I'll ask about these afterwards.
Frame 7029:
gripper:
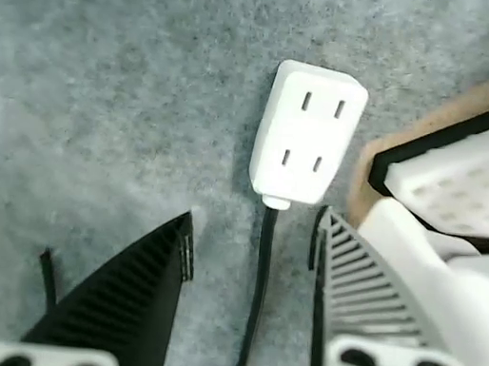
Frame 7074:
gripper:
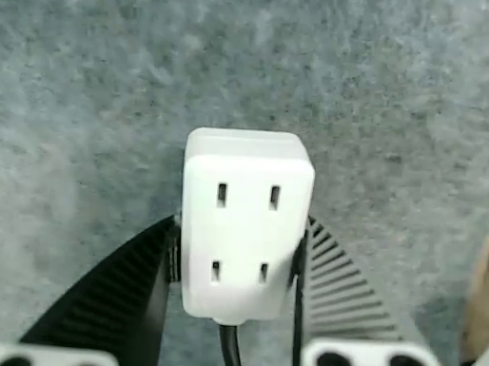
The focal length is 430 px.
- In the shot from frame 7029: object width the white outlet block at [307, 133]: 1.3 inches
